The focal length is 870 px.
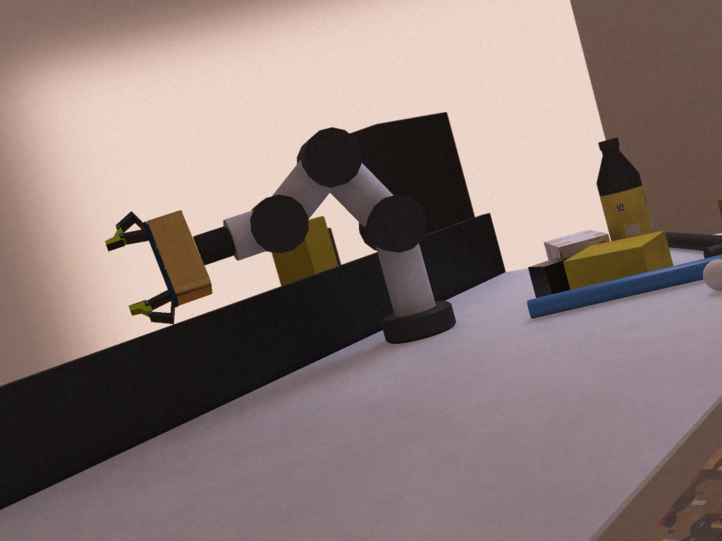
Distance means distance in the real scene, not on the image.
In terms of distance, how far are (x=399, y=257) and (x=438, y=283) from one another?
33.4 centimetres

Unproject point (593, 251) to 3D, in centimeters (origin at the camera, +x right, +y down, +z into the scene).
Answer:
(32.9, -2.7, 123.5)

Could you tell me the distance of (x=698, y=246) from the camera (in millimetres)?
1291

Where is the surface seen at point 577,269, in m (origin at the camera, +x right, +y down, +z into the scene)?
(0.299, -0.001, 1.203)

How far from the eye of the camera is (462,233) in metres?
1.64

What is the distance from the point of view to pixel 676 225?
18.005 ft

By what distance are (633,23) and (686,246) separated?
439.4 cm

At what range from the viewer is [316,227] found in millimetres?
2378

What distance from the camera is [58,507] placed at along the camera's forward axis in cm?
85.5

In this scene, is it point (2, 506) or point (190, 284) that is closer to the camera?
point (2, 506)

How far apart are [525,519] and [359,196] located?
75.3 cm

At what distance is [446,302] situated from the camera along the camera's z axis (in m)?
1.26

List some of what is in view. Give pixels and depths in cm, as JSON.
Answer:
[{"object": "cube", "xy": [549, 277], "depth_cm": 126.0}]

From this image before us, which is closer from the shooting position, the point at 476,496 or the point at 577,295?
the point at 476,496

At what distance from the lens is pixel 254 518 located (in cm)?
65.8

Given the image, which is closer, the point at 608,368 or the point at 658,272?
the point at 608,368

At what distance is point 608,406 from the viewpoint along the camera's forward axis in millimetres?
692

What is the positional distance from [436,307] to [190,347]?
35.1 centimetres
